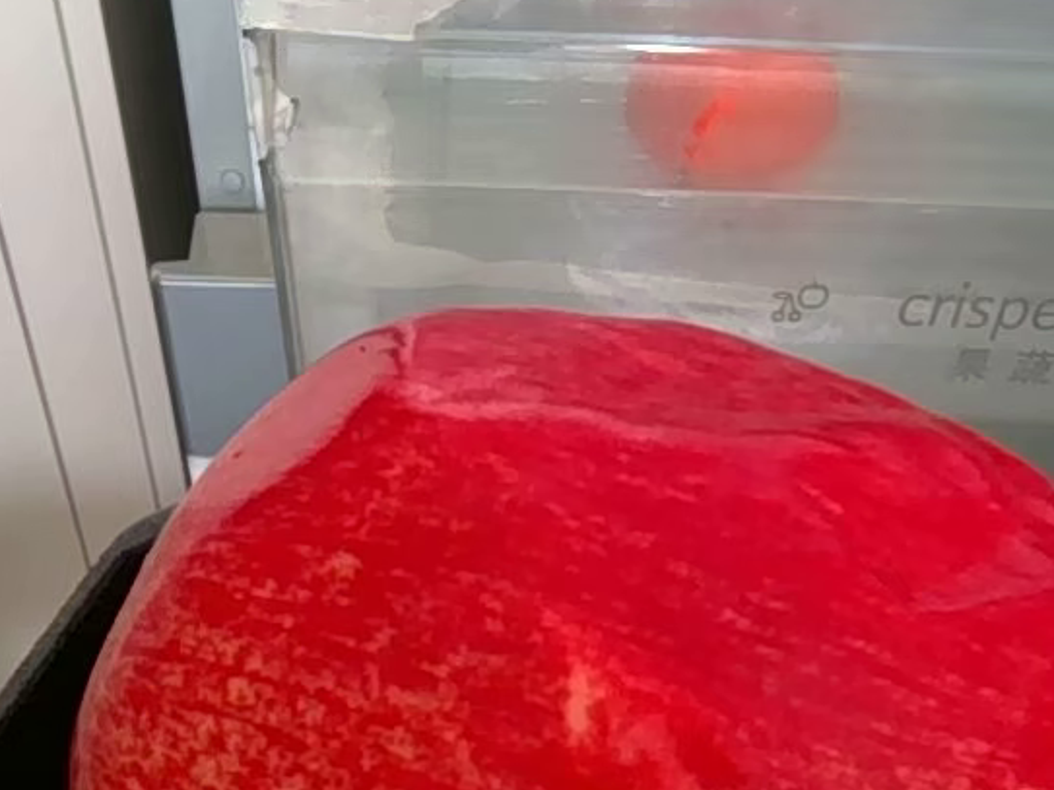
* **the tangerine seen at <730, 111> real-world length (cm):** 5.5
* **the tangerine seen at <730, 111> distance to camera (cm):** 32.7
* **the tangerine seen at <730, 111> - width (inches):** 1.4
